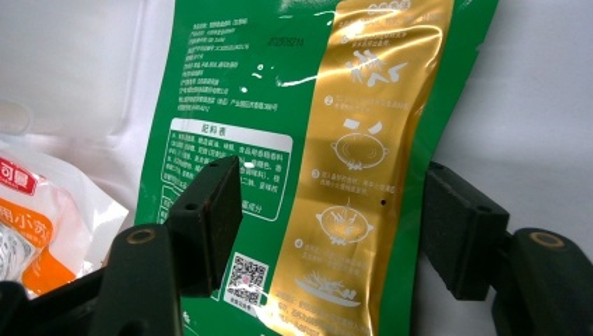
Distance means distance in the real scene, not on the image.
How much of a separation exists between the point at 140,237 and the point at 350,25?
11.0 centimetres

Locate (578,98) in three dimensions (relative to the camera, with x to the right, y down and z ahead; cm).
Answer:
(8.5, -2.1, 9.1)

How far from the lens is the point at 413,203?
0.11 meters

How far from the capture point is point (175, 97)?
0.557 feet

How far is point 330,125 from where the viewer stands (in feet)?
0.41

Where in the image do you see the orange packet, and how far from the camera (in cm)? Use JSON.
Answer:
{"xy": [34, 216], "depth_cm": 22.8}

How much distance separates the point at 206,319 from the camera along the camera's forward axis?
150 mm

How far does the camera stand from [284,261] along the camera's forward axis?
132mm

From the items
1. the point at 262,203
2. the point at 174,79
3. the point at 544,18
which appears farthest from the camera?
the point at 174,79

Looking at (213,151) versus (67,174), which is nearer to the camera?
(213,151)

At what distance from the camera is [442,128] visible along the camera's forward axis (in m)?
0.11

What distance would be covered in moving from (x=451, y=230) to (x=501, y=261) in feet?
0.04

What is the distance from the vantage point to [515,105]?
99mm

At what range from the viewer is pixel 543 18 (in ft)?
0.32

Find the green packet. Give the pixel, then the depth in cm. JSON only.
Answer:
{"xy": [308, 140], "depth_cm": 13.1}

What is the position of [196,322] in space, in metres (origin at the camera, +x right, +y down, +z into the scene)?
(-0.050, 0.078, 0.152)

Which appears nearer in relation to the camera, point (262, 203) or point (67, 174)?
point (262, 203)

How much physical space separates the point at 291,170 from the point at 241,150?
0.03m

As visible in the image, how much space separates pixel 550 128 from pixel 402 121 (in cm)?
4.4
